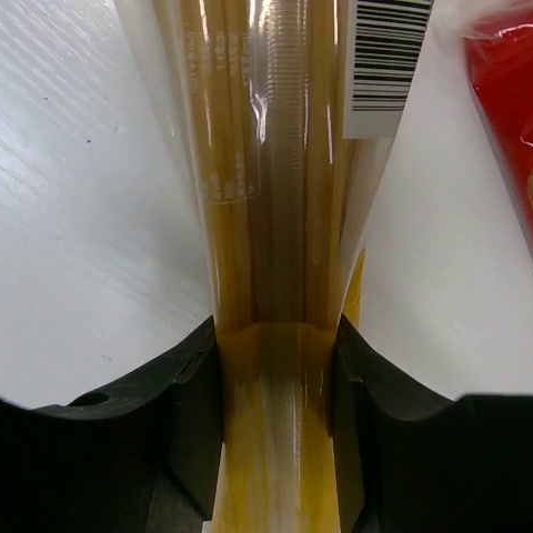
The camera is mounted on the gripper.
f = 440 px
gripper lateral delta to the bar code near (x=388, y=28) ... 3 centimetres right
